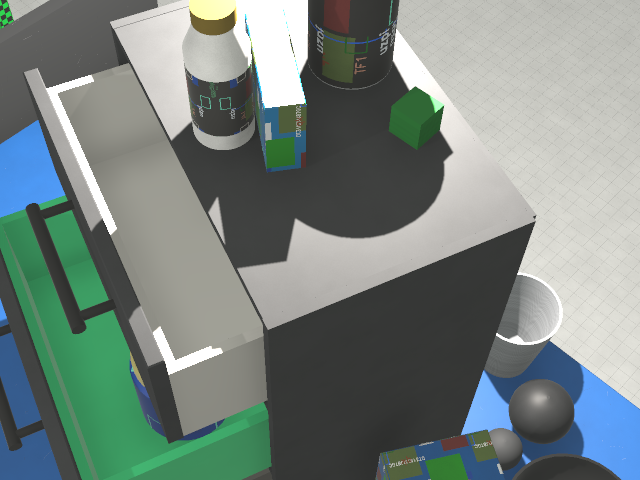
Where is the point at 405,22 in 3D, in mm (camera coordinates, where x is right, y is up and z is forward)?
(238, 605, 2639)

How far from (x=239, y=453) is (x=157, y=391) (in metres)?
0.172

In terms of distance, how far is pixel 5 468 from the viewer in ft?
3.195

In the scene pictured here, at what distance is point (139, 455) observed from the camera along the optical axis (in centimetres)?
83.2

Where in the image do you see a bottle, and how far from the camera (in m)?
[219,75], 0.626 m

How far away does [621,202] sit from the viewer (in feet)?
7.526

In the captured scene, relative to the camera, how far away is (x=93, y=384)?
2.854 feet

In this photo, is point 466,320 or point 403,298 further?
point 466,320

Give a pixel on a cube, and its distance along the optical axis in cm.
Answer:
(416, 117), 67.3 cm

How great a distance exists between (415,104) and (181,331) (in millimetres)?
256

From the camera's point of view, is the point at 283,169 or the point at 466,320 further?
the point at 466,320

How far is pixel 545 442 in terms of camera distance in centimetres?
96.8

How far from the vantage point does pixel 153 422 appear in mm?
822

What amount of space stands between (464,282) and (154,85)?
27.7 centimetres

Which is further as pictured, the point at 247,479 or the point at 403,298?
the point at 247,479

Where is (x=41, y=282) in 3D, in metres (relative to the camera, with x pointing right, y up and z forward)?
(-0.273, -0.042, 0.932)

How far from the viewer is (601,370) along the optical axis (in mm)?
2034

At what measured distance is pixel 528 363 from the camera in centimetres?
101.7

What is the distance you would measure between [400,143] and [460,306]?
0.130 m
